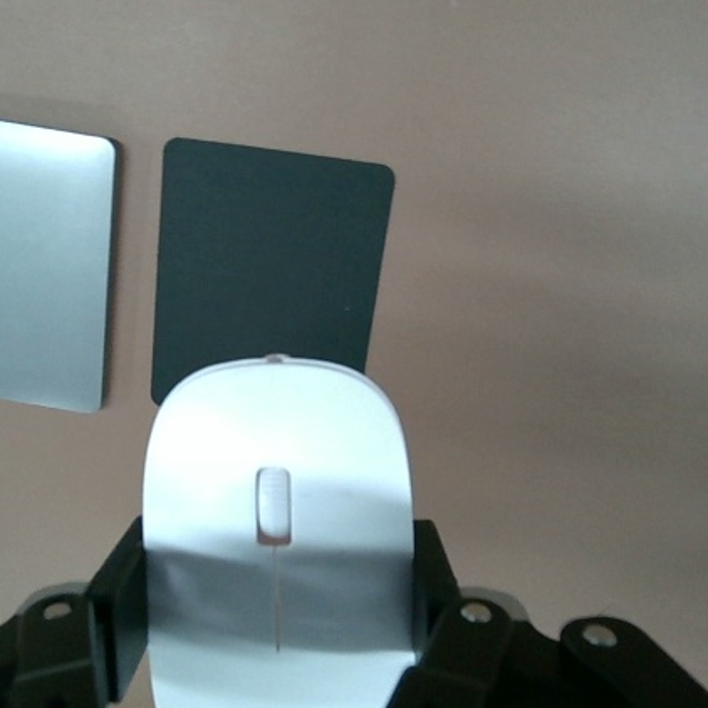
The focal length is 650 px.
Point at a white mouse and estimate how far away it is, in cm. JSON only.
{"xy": [279, 485], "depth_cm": 14.3}
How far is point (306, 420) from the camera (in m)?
0.143
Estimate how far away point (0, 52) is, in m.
0.437
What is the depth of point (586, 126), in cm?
44.2
